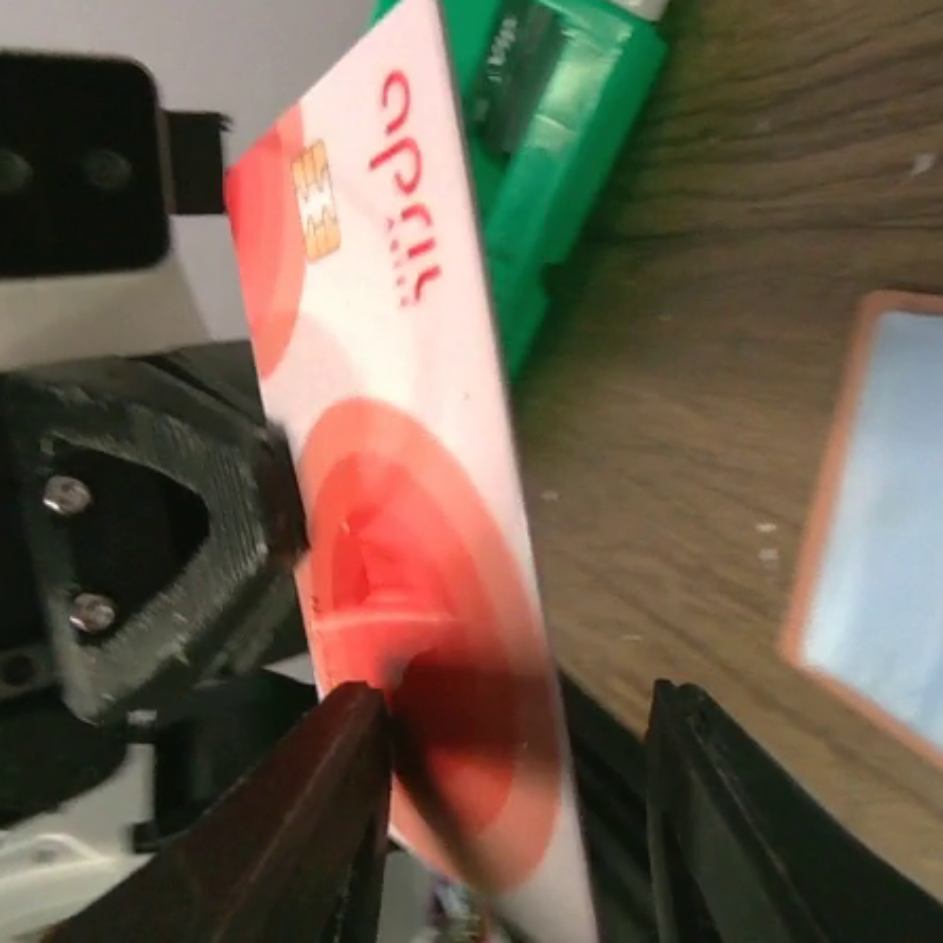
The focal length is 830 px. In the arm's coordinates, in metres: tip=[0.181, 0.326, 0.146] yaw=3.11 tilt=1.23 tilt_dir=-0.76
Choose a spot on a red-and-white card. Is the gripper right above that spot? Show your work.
Red-and-white card: pixel (367, 297)
Going straight down, the gripper lands at: (520, 732)
Offset right in the picture ≈ 0.017 m, ignoring height (the point only appears left of the landing spot because of the viewpoint)
Offset up in the picture ≈ 0.043 m
Picture right, in the arm's axes = (cos(yaw), sin(yaw)) = (cos(3.11), sin(3.11)) = (-1.000, 0.032)
Picture up, in the arm's axes = (-sin(yaw), cos(yaw)) = (-0.032, -1.000)
Move = offset right × picture right + offset up × picture up = 0.017 × (-1.000, 0.032) + 0.043 × (-0.032, -1.000) = (-0.018, -0.042) m
New position = tip + move = (0.181, 0.326) + (-0.018, -0.042) = (0.163, 0.284) m
Length of the move = √((-0.018)² + (-0.042)²) = 0.046 m
Lined up (within 0.02 m)? 0.046 ≥ 0.02, so no
